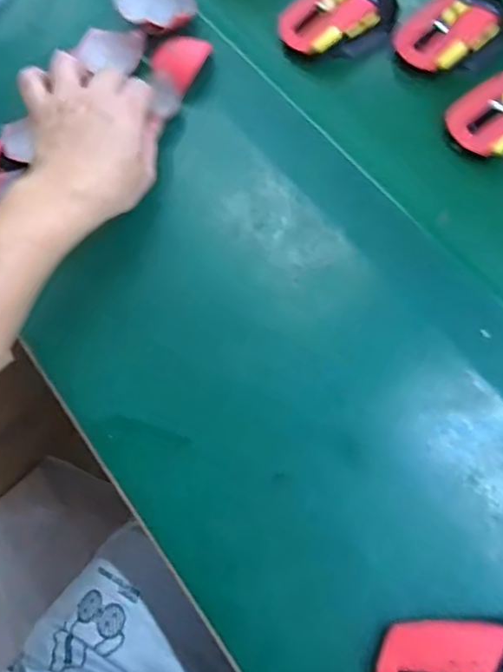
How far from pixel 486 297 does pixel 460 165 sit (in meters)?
0.123

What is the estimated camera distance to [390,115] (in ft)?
1.697

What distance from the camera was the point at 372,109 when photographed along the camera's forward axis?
1.718 feet

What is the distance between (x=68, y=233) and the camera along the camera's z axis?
0.399 meters

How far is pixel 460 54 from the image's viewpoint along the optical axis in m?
0.498

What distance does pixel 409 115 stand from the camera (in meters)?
0.515

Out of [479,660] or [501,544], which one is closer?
[479,660]

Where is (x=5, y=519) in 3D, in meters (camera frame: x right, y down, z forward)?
(-0.431, 0.318, 1.056)

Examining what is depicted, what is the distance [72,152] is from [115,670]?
40.0 centimetres

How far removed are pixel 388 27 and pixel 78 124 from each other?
32.2cm

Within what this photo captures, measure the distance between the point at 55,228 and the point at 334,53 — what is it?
32.7 cm

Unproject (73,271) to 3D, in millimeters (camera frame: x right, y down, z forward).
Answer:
(-142, -52, 465)

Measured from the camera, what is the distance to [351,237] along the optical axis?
47.3cm

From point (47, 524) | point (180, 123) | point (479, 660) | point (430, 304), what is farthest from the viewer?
point (47, 524)

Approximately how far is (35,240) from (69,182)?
4.7cm

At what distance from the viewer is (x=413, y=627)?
371mm

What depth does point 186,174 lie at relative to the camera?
19.29 inches

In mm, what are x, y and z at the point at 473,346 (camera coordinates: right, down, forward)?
(166, 7, 444)

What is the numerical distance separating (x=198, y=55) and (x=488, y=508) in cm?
42.5

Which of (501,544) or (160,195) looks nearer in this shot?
(501,544)

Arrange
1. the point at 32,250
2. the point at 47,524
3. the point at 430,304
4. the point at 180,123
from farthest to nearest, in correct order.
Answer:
the point at 47,524, the point at 180,123, the point at 430,304, the point at 32,250

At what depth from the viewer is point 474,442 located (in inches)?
16.75
